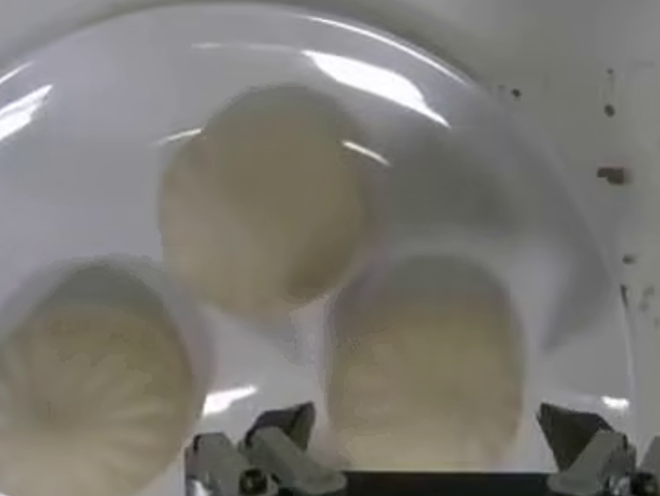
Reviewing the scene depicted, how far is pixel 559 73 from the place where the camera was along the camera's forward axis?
0.253 meters

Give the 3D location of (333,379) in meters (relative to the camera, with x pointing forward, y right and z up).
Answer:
(0.261, 0.002, -0.058)

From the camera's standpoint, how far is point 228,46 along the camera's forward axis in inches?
9.14

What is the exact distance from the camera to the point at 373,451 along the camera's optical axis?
0.827 ft

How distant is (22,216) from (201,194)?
0.070 metres

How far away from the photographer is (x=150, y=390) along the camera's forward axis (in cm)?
24.0

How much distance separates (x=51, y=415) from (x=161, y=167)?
0.343 feet

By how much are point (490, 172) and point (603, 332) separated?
8.2cm

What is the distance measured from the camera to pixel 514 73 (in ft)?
0.833

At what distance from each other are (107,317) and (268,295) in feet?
0.209

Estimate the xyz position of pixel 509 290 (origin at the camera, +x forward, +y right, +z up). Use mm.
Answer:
(242, 75, -18)

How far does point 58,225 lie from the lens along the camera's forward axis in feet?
0.820

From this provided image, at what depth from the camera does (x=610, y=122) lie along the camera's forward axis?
25.2 centimetres

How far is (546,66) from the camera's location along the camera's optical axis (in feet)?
0.832

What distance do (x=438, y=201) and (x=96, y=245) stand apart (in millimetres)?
139

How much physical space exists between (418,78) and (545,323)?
0.369 feet

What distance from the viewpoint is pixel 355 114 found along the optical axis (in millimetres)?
240

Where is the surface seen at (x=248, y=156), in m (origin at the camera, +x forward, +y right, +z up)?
(0.243, -0.031, 0.036)
